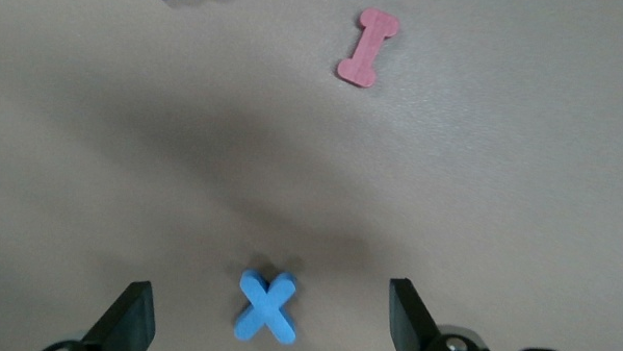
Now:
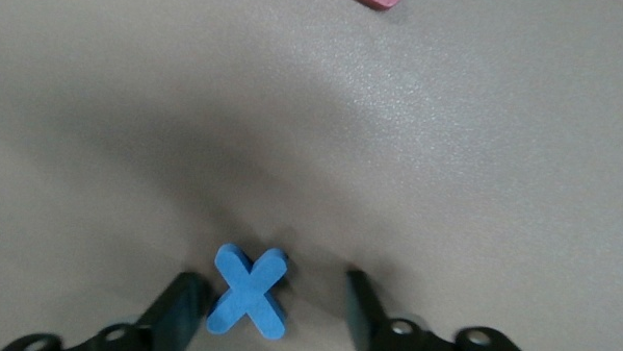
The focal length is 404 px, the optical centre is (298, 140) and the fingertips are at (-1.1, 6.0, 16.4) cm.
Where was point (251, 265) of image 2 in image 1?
[267, 286]
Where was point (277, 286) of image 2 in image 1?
[288, 303]
